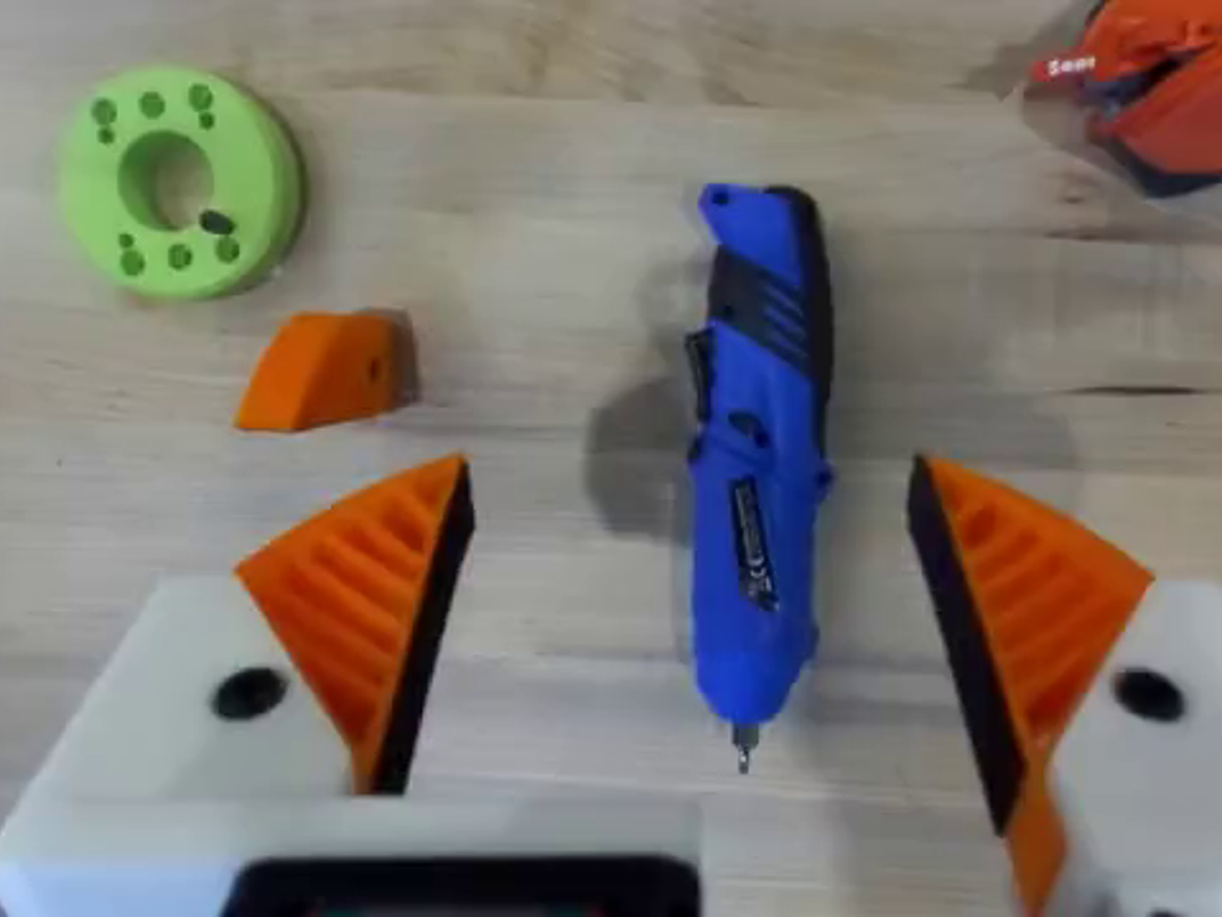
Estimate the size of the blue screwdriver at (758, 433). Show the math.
Real size ≈ 20.1 cm
Opposite edges: (758, 189), (758, 729)
Size in pixels = 729 − 189 = 540 px
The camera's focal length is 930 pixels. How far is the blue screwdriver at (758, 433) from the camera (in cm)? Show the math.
Distance = focal length × real size ÷ size in pixels = 930 × 20.1 ÷ 540 = 34.6 cm
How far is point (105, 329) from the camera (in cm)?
38.2
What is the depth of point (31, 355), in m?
0.38
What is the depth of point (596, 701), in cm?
39.3
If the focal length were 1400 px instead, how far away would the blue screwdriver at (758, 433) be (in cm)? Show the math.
Distance = focal length × real size ÷ size in pixels = 1400 × 20.1 ÷ 540 = 52.1 cm
